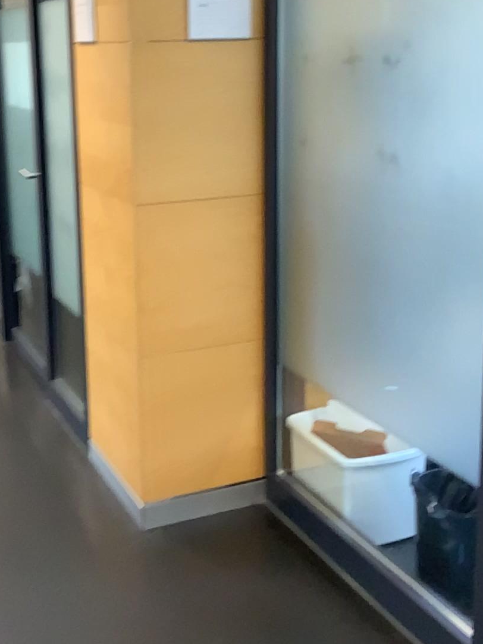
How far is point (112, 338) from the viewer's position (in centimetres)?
308

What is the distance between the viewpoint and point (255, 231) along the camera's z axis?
313 cm

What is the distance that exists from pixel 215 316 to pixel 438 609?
1.14 m

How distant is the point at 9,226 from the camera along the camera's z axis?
182 inches

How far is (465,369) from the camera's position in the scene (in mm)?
2270

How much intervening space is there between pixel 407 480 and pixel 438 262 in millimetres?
929

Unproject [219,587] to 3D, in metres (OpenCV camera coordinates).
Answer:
(-0.07, 0.78, 2.89)

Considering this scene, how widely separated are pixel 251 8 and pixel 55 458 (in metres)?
1.88

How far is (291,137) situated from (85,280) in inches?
32.5

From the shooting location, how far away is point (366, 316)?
104 inches

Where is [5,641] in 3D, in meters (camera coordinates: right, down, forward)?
(-0.64, 0.86, 2.61)

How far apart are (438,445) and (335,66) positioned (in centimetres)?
116

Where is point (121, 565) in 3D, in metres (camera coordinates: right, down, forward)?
(-0.37, 0.75, 2.98)

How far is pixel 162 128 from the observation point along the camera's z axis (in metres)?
2.87

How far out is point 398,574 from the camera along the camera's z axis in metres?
2.67

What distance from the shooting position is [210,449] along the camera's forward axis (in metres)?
3.26

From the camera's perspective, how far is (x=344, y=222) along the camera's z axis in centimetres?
267
